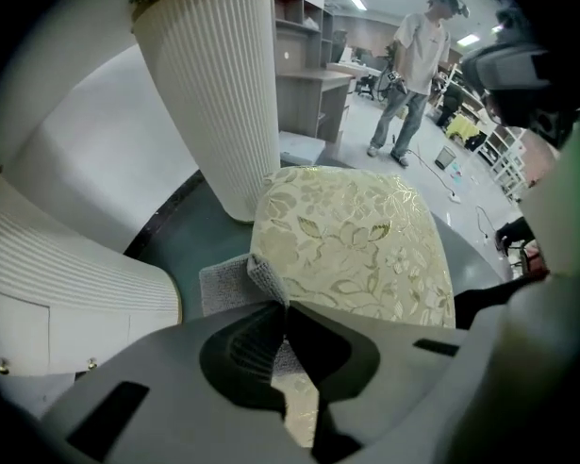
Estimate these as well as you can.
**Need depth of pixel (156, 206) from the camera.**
~55.6 centimeters

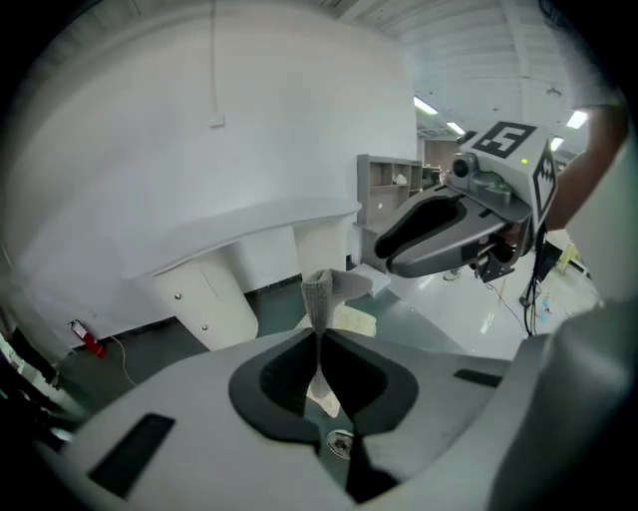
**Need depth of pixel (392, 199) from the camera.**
~153.7 centimeters

